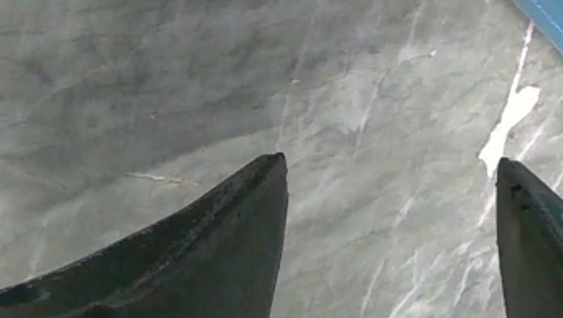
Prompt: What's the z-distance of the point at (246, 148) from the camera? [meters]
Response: 0.170m

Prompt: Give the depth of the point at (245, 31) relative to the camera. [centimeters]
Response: 15.1cm

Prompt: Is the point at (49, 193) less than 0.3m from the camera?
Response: Yes

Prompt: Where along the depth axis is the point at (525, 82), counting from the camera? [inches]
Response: 7.8in

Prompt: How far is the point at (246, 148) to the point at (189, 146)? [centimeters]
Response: 1.4cm

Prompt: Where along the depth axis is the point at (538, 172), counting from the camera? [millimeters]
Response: 228mm

